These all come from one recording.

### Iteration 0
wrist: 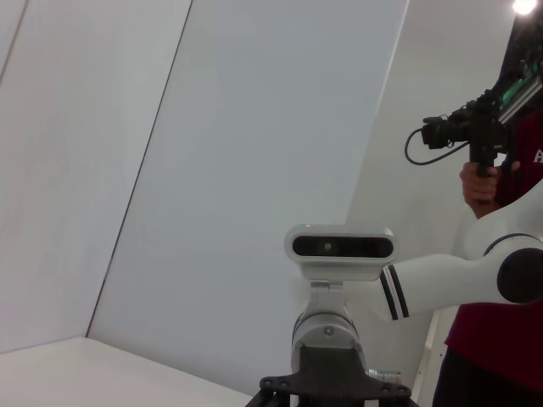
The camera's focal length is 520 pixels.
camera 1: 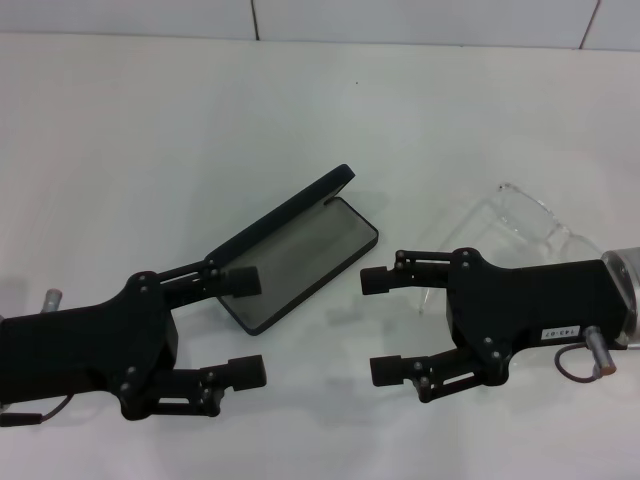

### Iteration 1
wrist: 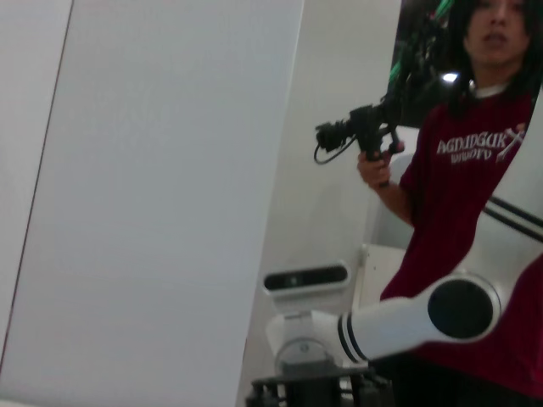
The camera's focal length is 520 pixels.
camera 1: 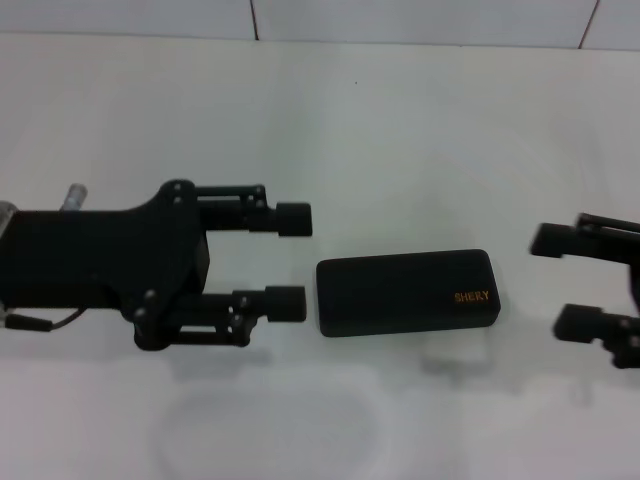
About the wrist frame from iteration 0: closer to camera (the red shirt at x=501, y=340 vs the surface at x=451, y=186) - The red shirt at x=501, y=340.
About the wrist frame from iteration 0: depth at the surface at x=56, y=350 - 82 centimetres.
